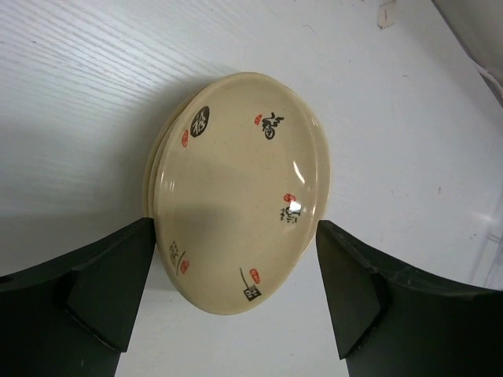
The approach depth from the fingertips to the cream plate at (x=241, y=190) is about 56 millimeters.
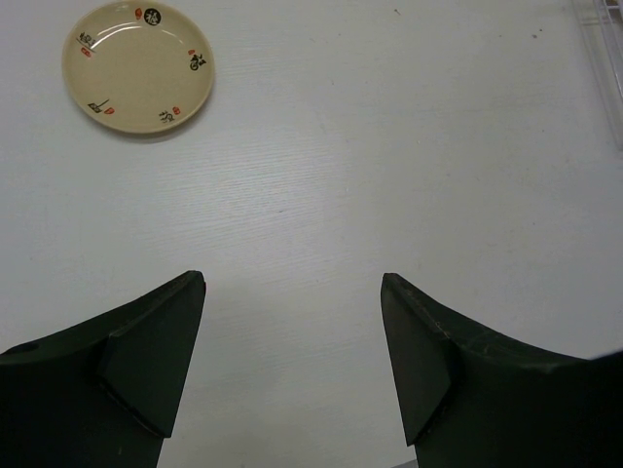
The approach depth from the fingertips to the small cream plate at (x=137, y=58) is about 326 millimeters.
